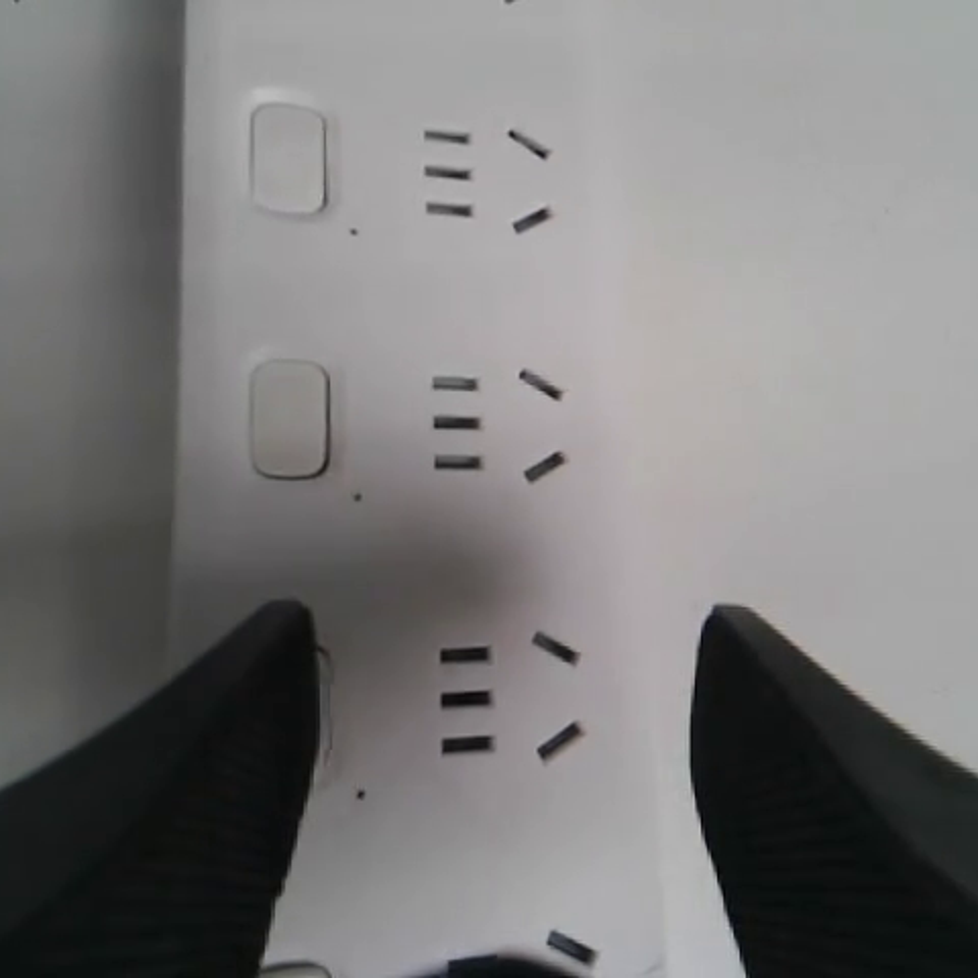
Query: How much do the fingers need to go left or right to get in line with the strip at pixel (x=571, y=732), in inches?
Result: right: 0.4
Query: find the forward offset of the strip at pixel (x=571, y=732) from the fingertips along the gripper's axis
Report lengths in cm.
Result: 3.0
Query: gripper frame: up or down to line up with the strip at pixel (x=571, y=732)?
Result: down
